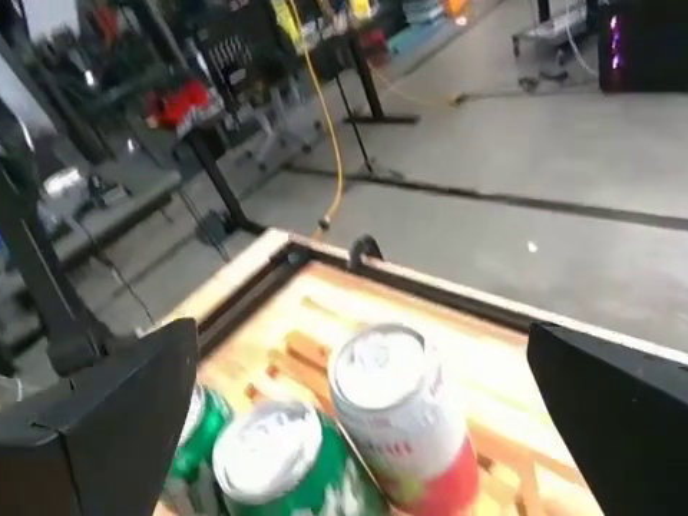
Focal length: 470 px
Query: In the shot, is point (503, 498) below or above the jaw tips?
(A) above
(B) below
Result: B
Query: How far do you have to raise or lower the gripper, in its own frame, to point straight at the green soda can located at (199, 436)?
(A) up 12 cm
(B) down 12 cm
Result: B
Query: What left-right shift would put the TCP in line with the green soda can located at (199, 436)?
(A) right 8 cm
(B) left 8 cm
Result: B
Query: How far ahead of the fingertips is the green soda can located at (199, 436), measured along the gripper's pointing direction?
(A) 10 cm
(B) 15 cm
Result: A
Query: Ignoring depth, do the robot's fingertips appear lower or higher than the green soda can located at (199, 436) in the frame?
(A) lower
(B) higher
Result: B
